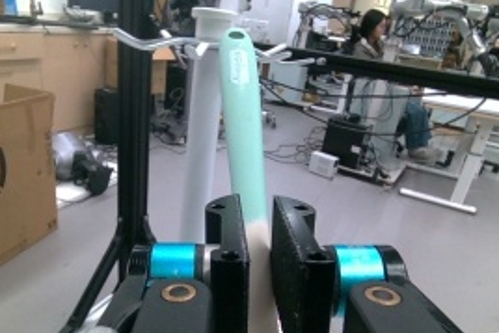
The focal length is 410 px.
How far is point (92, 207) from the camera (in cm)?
227.4
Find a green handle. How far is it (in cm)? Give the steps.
Location: (244, 129)
Edge pixels: (225, 127), (260, 125)
Size in the image = sqrt((260 - 225)^2 + (127 - 125)^2) = 35 px
Real size ≈ 1.1 cm
Depth = focal length * real size / size in the image = 410 * 1.1 / 35 = 12.9 cm
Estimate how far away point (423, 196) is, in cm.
296.1
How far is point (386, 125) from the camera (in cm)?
332.9
